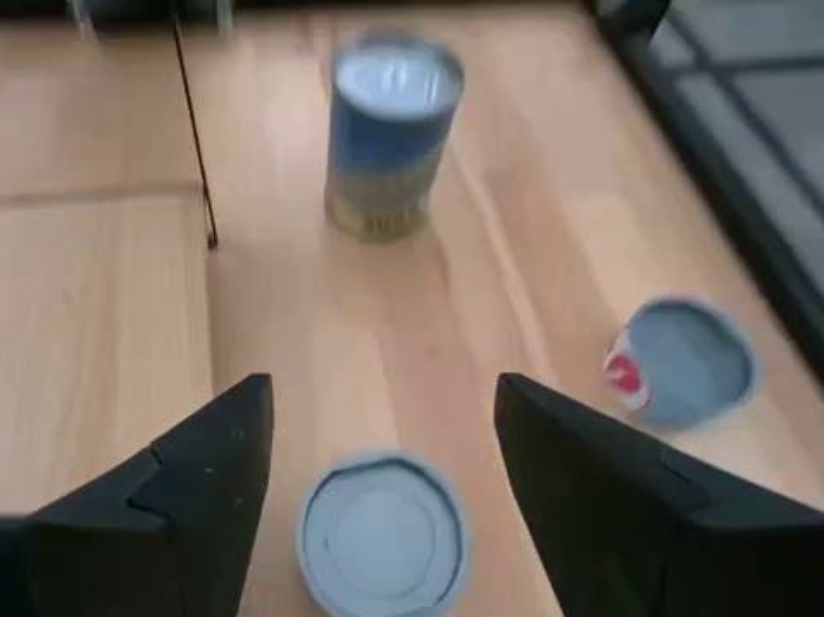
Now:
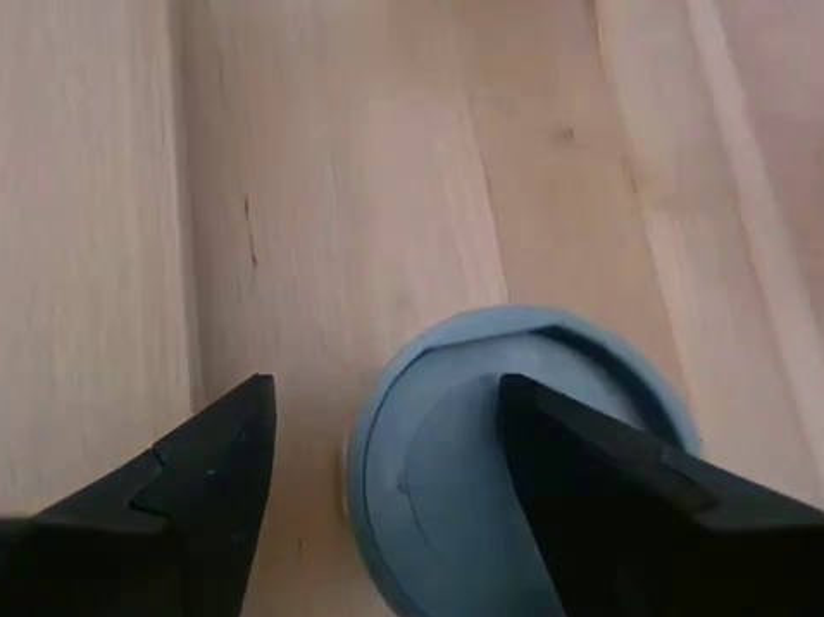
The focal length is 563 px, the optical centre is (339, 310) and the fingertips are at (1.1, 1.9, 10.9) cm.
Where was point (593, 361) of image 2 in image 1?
[428, 483]
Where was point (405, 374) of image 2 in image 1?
[326, 486]
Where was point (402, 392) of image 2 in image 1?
[324, 496]
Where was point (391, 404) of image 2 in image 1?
[319, 502]
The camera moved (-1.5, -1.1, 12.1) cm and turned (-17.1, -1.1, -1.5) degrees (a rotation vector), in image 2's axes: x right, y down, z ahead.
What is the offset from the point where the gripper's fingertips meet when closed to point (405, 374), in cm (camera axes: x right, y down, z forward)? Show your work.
Same point in image 1: (326, 486)
Lens distortion: small
With the camera's turn undone = (326, 486) rotated by (17.1, 1.1, 1.5) degrees = (335, 312)
Parallax in x = 335 − 405 = -70 px
Pixels from centre = 335 − 339 = -4 px
Depth = (focal length × move right − pixels from centre × move ahead) ÷ parallax = (563 × (-1.5) − (-4) × 12.1) ÷ (-70) = (-844.5 − (-48.4)) ÷ (-70) = -796.1 ÷ (-70) = 11.4 cm
Right of the camera = (x − centre x) × depth ÷ focal length = (405 − 339) × 11.4 ÷ 563 = 1.3 cm
Down from the camera = (y − centre y) × depth ÷ focal length = (374 − 310) × 11.4 ÷ 563 = 1.3 cm
Offset = (right, down, depth) − fingertips = (1.3, 1.3, 11.4) − (1.1, 1.9, 10.9) = (0.2, -0.6, 0.5) cm
Would the fingertips close on that exact spot? maybe
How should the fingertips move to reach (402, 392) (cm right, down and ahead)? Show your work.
Same point in image 1: (324, 496)
Lens distortion: small
With the camera's turn undone = (324, 496) rotated by (17.1, 1.1, 1.5) degrees = (333, 321)
Parallax in y = 321 − 392 = -71 px
Pixels from centre = 321 − 310 = 11 px
Depth = (focal length × move down − pixels from centre × move ahead) ÷ parallax = (563 × (-1.1) − 11 × 12.1) ÷ (-71) = (-619.3 − 133.1) ÷ (-71) = -752.4 ÷ (-71) = 10.6 cm
Right of the camera = (x − centre x) × depth ÷ focal length = (402 − 339) × 10.6 ÷ 563 = 1.2 cm
Down from the camera = (y − centre y) × depth ÷ focal length = (392 − 310) × 10.6 ÷ 563 = 1.5 cm
Offset = (right, down, depth) − fingertips = (1.2, 1.5, 10.6) − (1.1, 1.9, 10.9) = (0.1, -0.4, -0.3) cm
Would the fingertips close on that exact spot? yes
